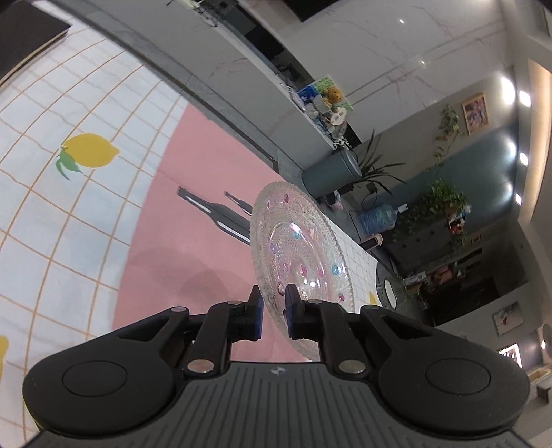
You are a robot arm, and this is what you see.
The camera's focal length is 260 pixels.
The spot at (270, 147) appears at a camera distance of 165 cm.
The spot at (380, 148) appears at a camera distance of 207 cm.
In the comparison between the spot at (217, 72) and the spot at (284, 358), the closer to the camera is the spot at (284, 358).
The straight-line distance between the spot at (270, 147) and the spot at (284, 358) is 151 cm.
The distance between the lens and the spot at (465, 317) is 342 cm.
